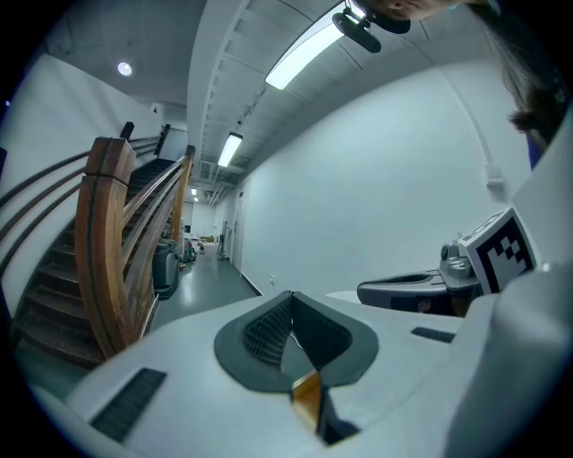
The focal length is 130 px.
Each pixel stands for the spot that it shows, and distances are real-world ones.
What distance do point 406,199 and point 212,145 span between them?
123.27 inches

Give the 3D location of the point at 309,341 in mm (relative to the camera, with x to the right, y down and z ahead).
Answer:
(14, 81, 79)

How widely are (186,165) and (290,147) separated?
70.04 inches

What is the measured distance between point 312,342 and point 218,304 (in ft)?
6.120

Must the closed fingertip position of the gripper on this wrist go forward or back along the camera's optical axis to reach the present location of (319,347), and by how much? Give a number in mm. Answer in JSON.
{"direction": "back", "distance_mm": 40}

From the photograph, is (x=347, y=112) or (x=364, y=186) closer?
(x=364, y=186)

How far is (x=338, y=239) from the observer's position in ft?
2.963

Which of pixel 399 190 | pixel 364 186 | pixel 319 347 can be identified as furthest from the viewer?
pixel 364 186

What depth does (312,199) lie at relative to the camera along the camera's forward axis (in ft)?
3.816

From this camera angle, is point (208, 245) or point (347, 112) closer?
point (347, 112)

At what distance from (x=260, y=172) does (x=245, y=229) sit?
1099 millimetres

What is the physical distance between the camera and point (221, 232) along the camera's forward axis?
3563 millimetres

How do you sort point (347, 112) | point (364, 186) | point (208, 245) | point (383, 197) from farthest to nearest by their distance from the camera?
point (208, 245)
point (347, 112)
point (364, 186)
point (383, 197)

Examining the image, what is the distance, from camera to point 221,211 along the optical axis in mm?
3917

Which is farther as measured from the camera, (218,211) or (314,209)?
(218,211)

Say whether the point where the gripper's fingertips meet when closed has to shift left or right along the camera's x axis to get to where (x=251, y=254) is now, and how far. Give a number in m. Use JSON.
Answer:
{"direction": "left", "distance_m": 0.634}

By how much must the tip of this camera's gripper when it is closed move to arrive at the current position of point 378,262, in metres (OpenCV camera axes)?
(0.495, 0.145, 0.559)

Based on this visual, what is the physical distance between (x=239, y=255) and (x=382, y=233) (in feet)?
8.607

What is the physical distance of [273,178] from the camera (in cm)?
180.0

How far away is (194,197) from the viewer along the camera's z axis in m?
3.617

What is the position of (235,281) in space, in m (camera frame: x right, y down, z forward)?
(-0.958, 0.977, 2.251)

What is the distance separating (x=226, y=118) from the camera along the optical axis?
1.591 m

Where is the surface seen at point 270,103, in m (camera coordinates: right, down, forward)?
(-0.229, -1.572, 1.340)

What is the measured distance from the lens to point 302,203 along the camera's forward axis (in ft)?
4.139

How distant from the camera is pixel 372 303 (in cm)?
12.0

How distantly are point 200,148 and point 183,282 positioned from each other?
2.407 meters

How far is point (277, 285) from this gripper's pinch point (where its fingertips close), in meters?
1.485
